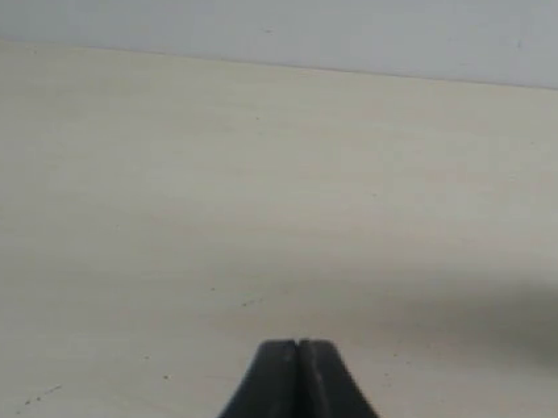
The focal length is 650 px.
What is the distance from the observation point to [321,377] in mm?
99

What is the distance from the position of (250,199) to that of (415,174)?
0.451 feet

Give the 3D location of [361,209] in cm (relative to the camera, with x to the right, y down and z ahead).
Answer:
(5.9, 0.0, 46.4)

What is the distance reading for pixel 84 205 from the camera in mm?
445

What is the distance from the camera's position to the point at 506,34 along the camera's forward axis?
635 millimetres

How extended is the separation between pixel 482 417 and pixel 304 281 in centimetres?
12.8

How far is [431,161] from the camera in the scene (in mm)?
527

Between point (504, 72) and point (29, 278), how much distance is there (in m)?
0.50

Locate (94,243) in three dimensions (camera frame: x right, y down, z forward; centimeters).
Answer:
(-11.6, 2.2, 41.2)

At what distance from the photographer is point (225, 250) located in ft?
1.37

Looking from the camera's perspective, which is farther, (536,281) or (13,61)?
(13,61)

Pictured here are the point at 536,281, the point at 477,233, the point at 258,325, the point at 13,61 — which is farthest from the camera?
the point at 13,61

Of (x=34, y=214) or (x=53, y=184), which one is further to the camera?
(x=53, y=184)

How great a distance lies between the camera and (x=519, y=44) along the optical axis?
64.0 centimetres

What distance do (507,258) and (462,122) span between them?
0.20 meters

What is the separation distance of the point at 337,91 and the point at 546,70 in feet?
0.72

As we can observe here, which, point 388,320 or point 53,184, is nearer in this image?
point 388,320

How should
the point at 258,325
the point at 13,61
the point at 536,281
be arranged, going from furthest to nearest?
the point at 13,61 → the point at 536,281 → the point at 258,325

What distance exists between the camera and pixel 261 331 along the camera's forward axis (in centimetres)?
36.0

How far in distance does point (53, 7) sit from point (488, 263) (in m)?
0.48

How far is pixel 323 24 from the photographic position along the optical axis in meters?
0.64

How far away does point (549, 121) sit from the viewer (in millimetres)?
605

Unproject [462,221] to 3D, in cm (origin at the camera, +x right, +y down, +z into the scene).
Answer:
(13.2, 0.9, 46.1)
